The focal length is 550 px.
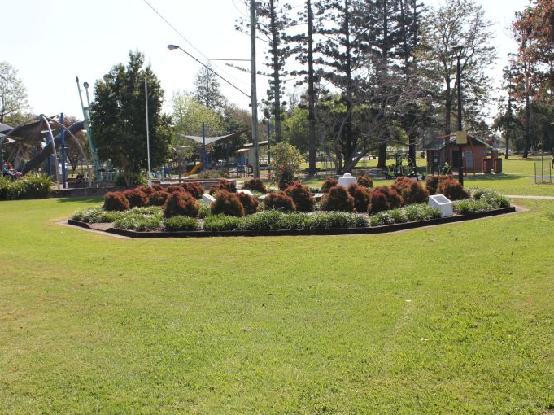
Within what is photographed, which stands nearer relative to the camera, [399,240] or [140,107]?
[399,240]

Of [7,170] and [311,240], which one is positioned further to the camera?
[7,170]

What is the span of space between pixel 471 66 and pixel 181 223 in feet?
128

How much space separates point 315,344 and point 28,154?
5663 cm

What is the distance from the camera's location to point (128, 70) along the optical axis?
3032 centimetres

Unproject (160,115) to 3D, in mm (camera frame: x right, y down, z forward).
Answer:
(-6560, -5163, 30693)

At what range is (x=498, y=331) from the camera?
528 cm

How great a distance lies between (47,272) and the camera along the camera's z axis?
8.75 metres

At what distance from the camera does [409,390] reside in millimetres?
4112

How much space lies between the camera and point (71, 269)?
8955mm

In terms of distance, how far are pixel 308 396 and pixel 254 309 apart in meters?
2.33

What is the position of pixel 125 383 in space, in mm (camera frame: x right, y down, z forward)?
(-1195, 1389, 4340)

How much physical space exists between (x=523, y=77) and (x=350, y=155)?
27260 mm

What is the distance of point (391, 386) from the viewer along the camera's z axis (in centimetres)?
419

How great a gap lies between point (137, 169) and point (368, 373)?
91.2 ft

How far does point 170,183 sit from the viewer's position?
105 ft

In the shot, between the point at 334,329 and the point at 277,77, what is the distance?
43.6m

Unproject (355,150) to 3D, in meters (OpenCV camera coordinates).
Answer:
(6.05, -4.45, 42.47)

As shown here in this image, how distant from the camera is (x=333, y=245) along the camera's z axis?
36.3ft

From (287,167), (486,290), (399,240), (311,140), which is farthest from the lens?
(311,140)

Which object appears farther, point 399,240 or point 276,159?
point 276,159

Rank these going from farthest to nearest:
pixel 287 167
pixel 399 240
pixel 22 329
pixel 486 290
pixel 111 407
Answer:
pixel 287 167 > pixel 399 240 > pixel 486 290 > pixel 22 329 > pixel 111 407

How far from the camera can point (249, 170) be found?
4663 centimetres
